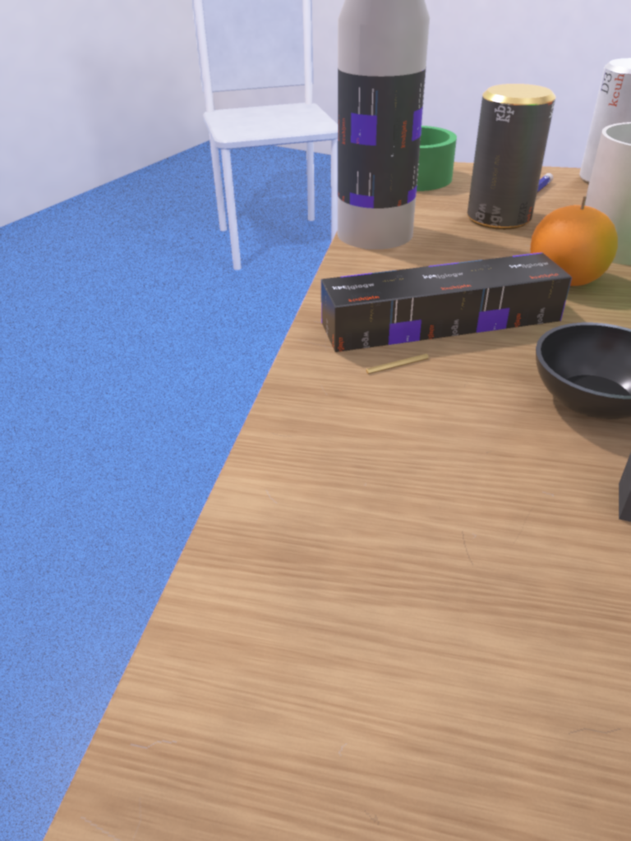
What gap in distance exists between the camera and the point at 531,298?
0.49m

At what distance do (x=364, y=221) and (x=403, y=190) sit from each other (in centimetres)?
4.5

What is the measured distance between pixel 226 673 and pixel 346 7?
1.663 ft

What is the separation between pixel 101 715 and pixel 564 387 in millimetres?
1016

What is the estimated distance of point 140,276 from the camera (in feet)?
7.84

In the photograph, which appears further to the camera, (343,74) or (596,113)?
(596,113)

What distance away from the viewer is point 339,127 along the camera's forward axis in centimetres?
58.0

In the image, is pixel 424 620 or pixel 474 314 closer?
pixel 424 620

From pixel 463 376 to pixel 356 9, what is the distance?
0.31 metres

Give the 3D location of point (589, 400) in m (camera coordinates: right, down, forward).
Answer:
(0.164, -0.012, 0.387)

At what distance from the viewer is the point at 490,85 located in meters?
2.89

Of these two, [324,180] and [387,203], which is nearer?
[387,203]

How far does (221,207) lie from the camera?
264.2cm

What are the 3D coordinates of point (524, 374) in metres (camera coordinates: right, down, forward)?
(0.148, -0.033, 0.457)

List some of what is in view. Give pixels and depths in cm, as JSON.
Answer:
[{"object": "box", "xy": [442, 301], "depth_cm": 47.5}]

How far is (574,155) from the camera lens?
2.87 m

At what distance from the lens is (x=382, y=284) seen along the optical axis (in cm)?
48.3

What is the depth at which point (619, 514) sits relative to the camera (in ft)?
1.15
